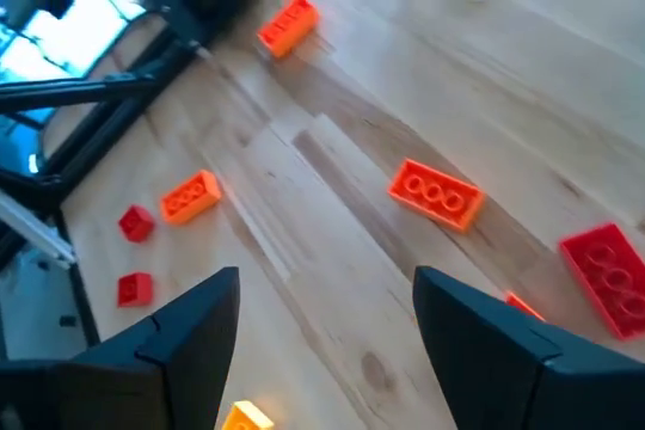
Question: Shifting the gripper to the camera's right: is that moving closer to the orange block near <437, 195>?
1: yes
2: no
Answer: 1

Question: With zero at the image's left edge, would a horizontal ruler reading at the orange block near <437, 195> exceed one at the red block near <609, 277>?
1: no
2: yes
Answer: 1

Question: To reach the red block near <609, 277> from the image centre, should the gripper move towards or away from the image's right edge?
1: away from
2: towards
Answer: 2

